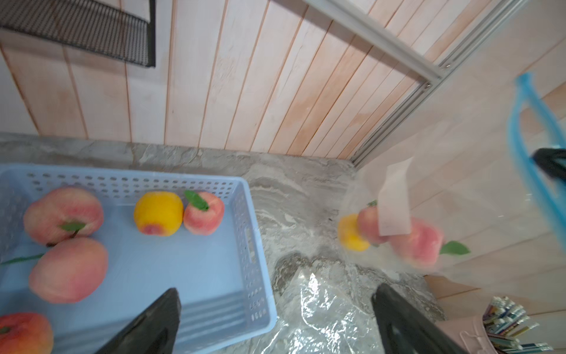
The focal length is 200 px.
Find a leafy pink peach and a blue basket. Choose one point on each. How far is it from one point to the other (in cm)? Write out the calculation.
Leafy pink peach: at (204, 213), depth ~ 34.8 cm
Blue basket: at (257, 245), depth ~ 33.8 cm
Gap across the image ~ 10.7 cm
Depth gap = 34.8 - 33.8 = 1.0 cm
Straight-line distance = sqrt(gap across the image**2 + depth gap**2) = sqrt(10.7**2 + 1.0**2) = 10.7 cm
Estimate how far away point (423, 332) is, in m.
0.06
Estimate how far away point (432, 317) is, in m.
0.53
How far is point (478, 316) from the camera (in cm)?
44.7
